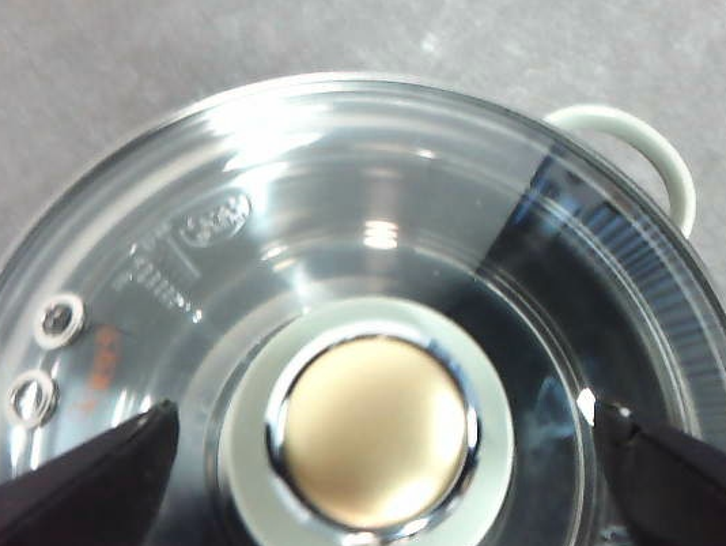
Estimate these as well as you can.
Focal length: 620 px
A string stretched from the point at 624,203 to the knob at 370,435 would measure 12.2 centimetres.
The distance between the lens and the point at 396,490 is 12.9 centimetres.
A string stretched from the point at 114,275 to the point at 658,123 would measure 32.2 centimetres.
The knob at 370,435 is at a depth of 13.2 centimetres.
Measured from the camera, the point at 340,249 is 24.0 centimetres away.
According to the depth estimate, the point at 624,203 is 20.0 centimetres from the camera.
